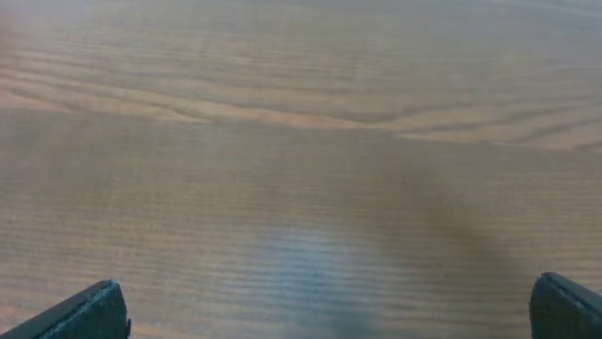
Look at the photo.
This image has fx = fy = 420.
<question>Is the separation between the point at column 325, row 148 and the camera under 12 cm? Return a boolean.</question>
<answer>false</answer>
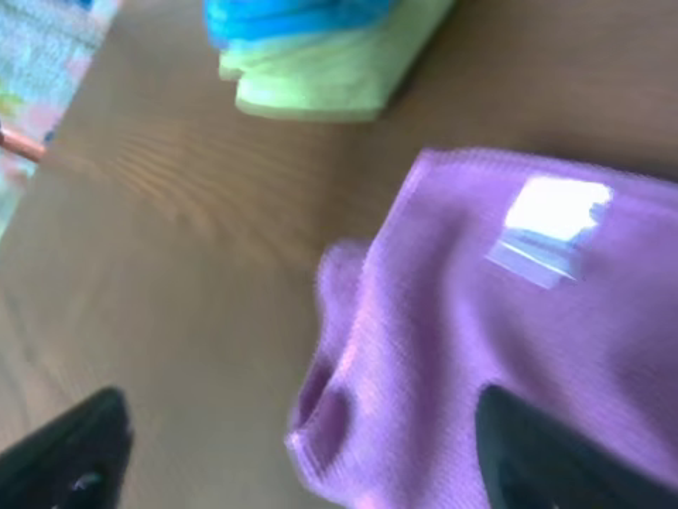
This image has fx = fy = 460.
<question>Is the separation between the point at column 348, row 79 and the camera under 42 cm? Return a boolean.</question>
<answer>true</answer>
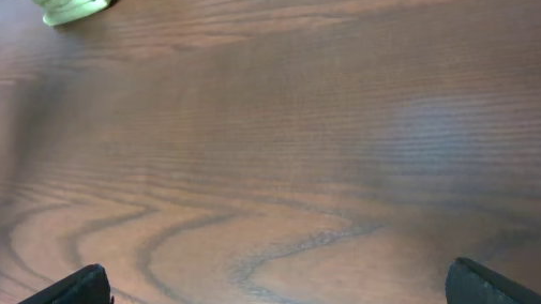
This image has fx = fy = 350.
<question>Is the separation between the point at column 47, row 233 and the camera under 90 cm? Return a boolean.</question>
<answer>true</answer>
